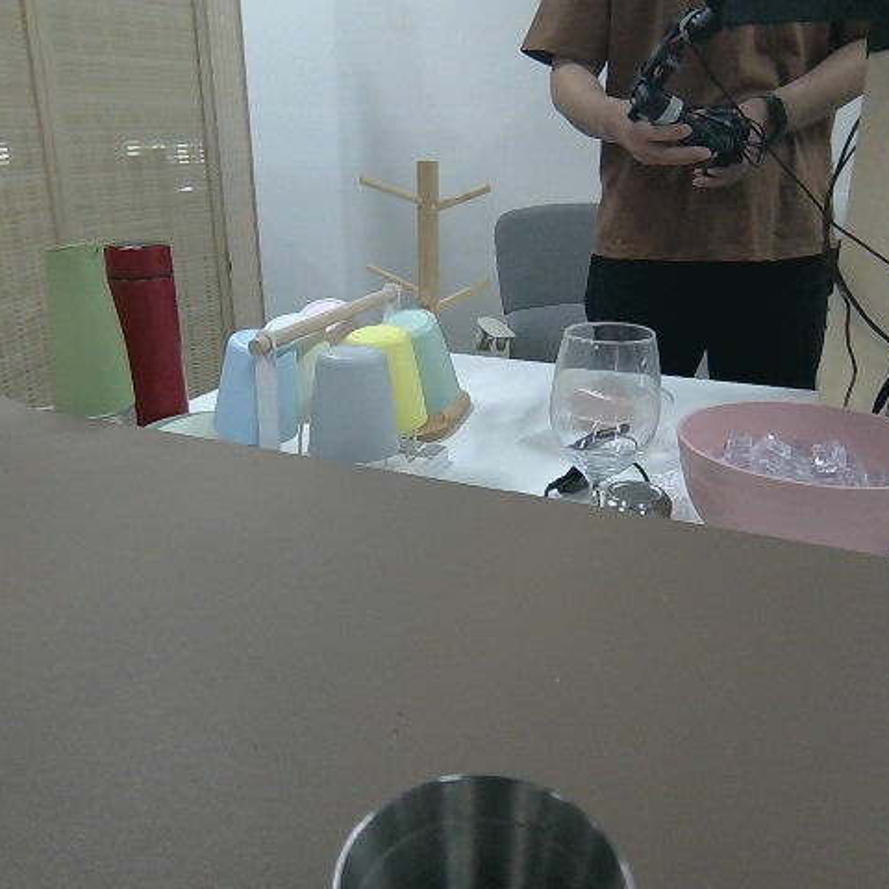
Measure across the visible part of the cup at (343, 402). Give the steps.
Physical span ≈ 6.5 cm
Endpoints: (311, 401), (393, 406)
Span in the image = sqrt((393 - 311)^2 + (406 - 401)^2) = 82 px
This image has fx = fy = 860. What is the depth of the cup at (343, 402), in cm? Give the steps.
Depth = focal length * physical span / span in the image = 860 * 6.5 / 82 = 68.2 cm
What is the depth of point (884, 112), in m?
0.918
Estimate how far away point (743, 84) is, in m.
1.251
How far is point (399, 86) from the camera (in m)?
2.507
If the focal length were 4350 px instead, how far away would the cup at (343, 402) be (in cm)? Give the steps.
Depth = focal length * physical span / span in the image = 4350 * 6.5 / 82 = 344.8 cm
